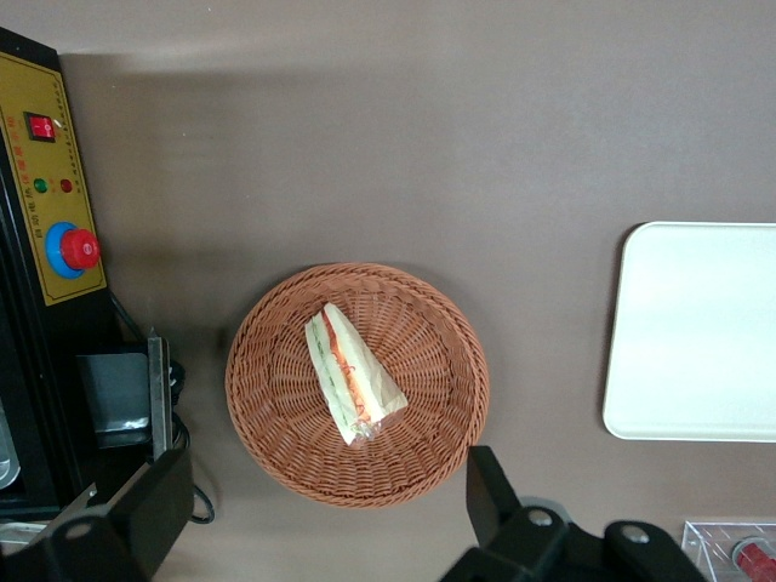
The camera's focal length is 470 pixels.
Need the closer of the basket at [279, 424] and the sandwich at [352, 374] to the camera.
the sandwich
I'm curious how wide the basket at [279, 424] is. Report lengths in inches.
About 11.5 in, judging by the image.
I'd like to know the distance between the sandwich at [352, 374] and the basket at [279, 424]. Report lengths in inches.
6.3 in or so.
